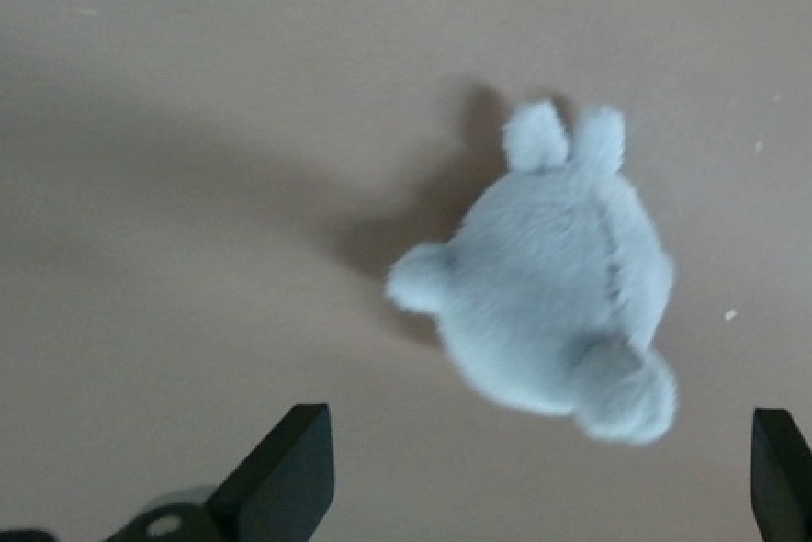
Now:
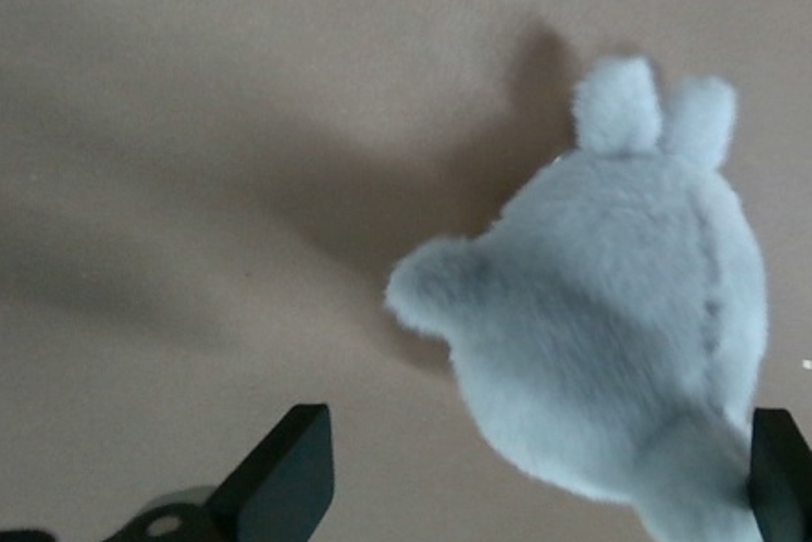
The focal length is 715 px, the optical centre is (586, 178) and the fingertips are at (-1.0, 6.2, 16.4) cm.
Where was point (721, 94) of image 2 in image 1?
[612, 119]
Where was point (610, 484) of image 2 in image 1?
[553, 394]
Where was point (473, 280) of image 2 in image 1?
[445, 270]
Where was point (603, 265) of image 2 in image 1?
[531, 249]
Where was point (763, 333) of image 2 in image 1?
[659, 286]
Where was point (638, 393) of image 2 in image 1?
[563, 331]
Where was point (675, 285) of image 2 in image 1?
[584, 257]
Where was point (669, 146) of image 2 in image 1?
[576, 160]
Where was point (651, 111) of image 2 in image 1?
[558, 138]
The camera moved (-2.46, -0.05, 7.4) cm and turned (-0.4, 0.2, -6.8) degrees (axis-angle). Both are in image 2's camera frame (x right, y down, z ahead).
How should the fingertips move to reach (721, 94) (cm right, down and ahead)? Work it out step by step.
In image 1: (612, 119)
Lens distortion: small
Without the rotation = (612, 119) rotated by (0.4, -0.2, 6.8) degrees = (617, 117)
Disparity in x = 617 - 721 = -104 px
Pixels from centre = 617 - 586 = 31 px
Depth = (focal length * move right - pixels from centre * move ahead) / disparity = (715 * (-2.46) - 31 * 7.4) / (-104) = (-1758.9 - 229.4) / (-104) = -1988.3 / (-104) = 19.1 cm
Right of the camera = (x - centre x) * depth / focal length = (721 - 586) * 19.1 / 715 = 3.6 cm
Down from the camera = (y - centre y) * depth / focal length = (94 - 178) * 19.1 / 715 = -2.2 cm
From the fingertips = (right, down, depth) - fingertips = (3.6, -2.2, 19.1) - (-1.0, 6.2, 16.4) = (4.6, -8.4, 2.7) cm
Between the fingers? no
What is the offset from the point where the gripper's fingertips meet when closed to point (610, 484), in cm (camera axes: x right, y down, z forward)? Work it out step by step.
In image 1: (553, 394)
Lens distortion: small
Without the rotation = (553, 394) rotated by (0.4, -0.2, 6.8) degrees = (526, 383)
Disparity in y = 383 - 484 = -101 px
Pixels from centre = 383 - 178 = 205 px
Depth = (focal length * move down - pixels from centre * move ahead) / disparity = (715 * (-0.05) - 205 * 7.4) / (-101) = (-35.75 - 1517) / (-101) = -1552.75 / (-101) = 15.4 cm
Right of the camera = (x - centre x) * depth / focal length = (610 - 586) * 15.4 / 715 = 0.5 cm
Down from the camera = (y - centre y) * depth / focal length = (484 - 178) * 15.4 / 715 = 6.6 cm
From the fingertips = (right, down, depth) - fingertips = (0.5, 6.6, 15.4) - (-1.0, 6.2, 16.4) = (1.5, 0.4, -1.0) cm
Between the fingers? yes
